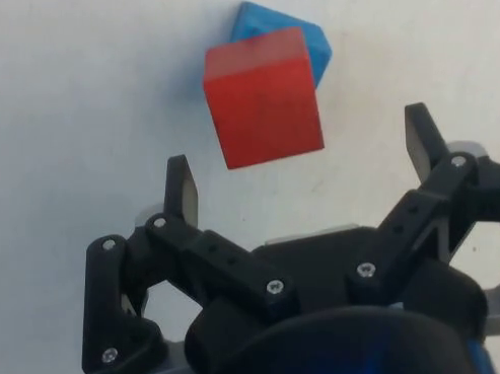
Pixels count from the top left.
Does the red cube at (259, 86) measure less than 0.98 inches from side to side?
No.
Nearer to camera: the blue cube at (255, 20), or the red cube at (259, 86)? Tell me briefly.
I'd say the red cube.
